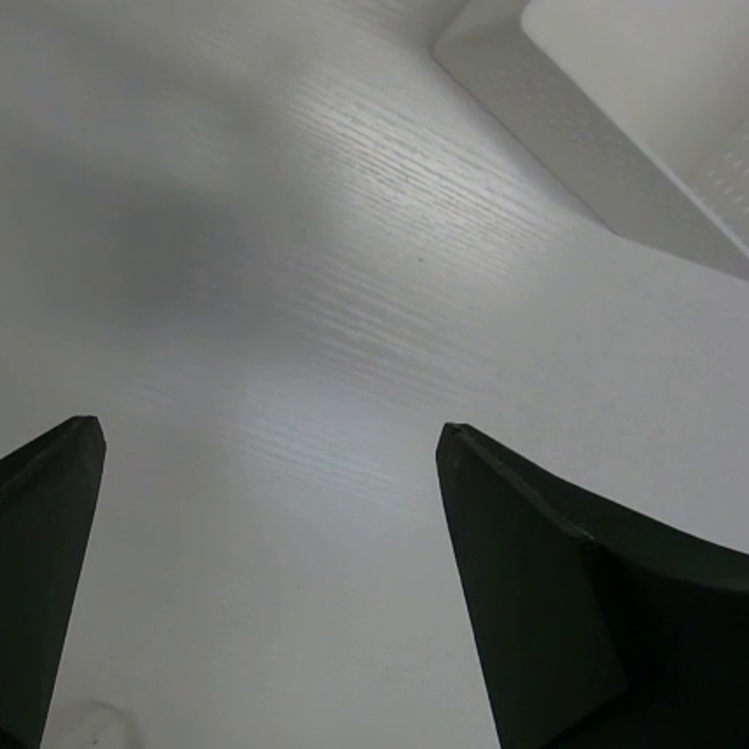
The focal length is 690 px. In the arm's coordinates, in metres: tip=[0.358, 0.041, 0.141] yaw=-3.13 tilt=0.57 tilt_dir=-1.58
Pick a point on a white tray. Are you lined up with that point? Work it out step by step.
White tray: pixel (685, 67)
Spot straight below the gripper: (262, 286)
Offset right in the picture ≈ 0.172 m
Offset up in the picture ≈ 0.090 m
Picture right, in the arm's axes = (cos(yaw), sin(yaw)) = (cos(-3.13), sin(-3.13)) = (-1.000, -0.012)
Picture up, in the arm's axes = (-sin(yaw), cos(yaw)) = (0.012, -1.000)
Move = offset right · picture right + offset up · picture up = 0.172 · (-1.000, -0.012) + 0.090 · (0.012, -1.000) = (-0.171, -0.092) m
Goal = tip + move = (0.358, 0.041) + (-0.171, -0.092) = (0.187, -0.051) m
Distance to move = √((-0.171)² + (-0.092)²) = 0.194 m
Lined up (within 0.02 m)? 0.194 ≥ 0.02, so no
